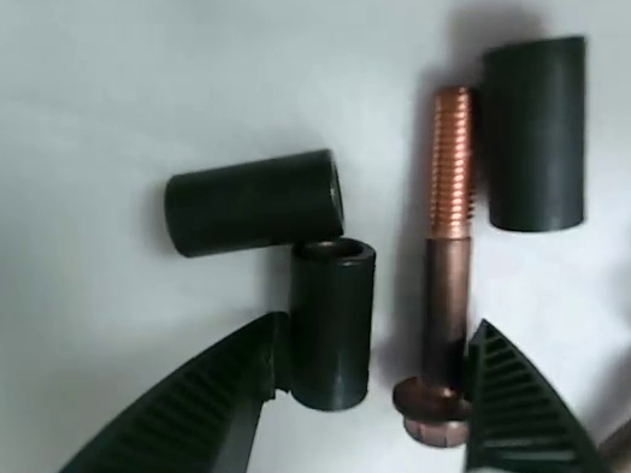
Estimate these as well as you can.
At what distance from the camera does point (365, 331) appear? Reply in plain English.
The depth at point (365, 331) is 11 cm.
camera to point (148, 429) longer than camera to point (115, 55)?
Nope.
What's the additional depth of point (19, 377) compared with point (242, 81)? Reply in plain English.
The additional distance from the camera to point (19, 377), beyond point (242, 81), is 2 cm.
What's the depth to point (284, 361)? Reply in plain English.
Along the camera's viewing axis, point (284, 361) is 12 cm out.
